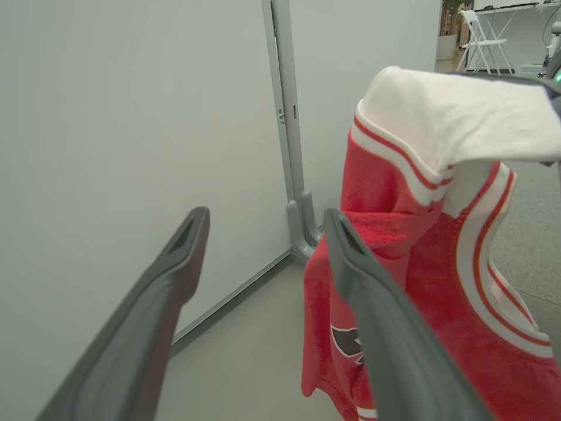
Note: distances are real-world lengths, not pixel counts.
Could you work out the distance between the spot at pixel 118,117 and the spot at pixel 367,131? A rough figure will do. Don't use digits. Forty-six centimetres
So how far away from us is the hanging garment seen at 427,258 in this picture? A rough figure will do. Don't use digits. Eighteen centimetres
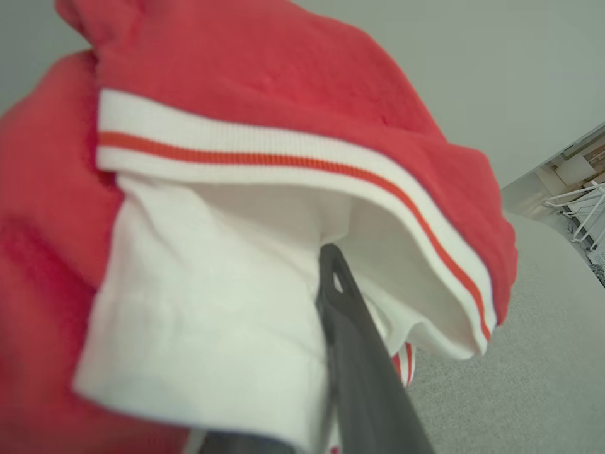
Could you work out the distance between the spot at pixel 451,375 and the spot at pixel 568,202? A rough figure will do. Don't use digits. Three hundred forty-eight centimetres
So how far away from us is the spot at pixel 568,202 in this picture? A rough figure will do. Don't use digits. Two hundred seventy-four centimetres
